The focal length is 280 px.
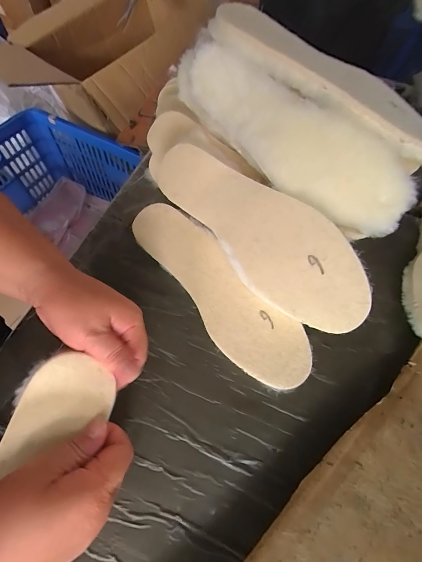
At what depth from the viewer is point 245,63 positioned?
11.46 inches

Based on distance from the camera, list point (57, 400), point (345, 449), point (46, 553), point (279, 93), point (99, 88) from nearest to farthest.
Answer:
point (46, 553), point (57, 400), point (345, 449), point (279, 93), point (99, 88)

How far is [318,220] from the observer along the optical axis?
276 mm

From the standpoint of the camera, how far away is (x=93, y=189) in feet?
3.182

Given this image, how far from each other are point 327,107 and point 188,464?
0.373 m

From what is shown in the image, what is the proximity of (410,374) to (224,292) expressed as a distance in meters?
0.209

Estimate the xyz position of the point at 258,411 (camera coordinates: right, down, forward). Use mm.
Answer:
(50, 137, 296)

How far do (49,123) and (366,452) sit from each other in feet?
3.261

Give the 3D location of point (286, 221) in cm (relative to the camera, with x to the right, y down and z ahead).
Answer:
(7.5, -5.9, 28.0)

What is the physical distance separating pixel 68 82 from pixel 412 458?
922 millimetres

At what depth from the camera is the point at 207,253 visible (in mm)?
340

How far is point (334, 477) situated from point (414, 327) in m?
0.187

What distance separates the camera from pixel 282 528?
0.716ft

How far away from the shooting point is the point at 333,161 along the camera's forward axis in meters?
0.268

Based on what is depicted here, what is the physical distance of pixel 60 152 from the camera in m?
0.882

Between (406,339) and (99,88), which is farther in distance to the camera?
(99,88)

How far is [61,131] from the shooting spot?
797mm

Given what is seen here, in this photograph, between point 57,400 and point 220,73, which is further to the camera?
point 220,73

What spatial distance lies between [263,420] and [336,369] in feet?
0.332

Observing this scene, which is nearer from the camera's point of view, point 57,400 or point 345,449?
point 57,400

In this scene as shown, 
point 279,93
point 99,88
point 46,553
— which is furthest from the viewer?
point 99,88

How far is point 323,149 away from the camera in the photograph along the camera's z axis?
27.2 centimetres

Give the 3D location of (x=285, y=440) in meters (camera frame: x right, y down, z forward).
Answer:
(0.075, 0.160, 0.285)
